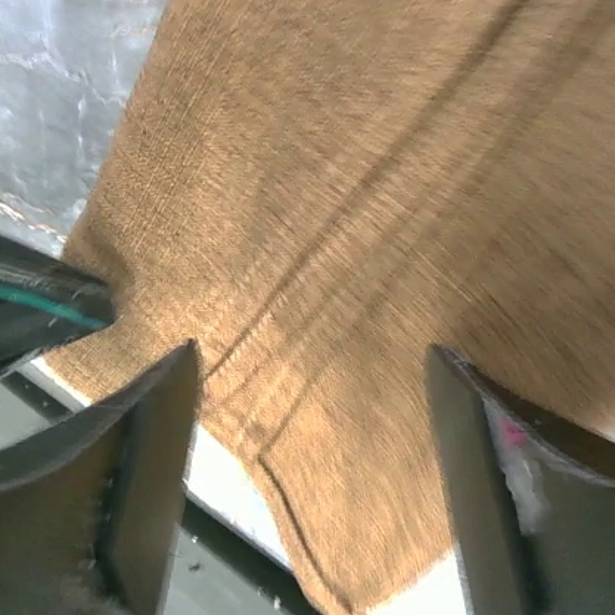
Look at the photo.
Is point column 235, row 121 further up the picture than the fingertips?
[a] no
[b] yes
[b]

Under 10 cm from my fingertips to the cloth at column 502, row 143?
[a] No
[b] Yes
[b]

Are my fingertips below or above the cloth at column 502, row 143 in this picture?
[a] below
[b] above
[a]

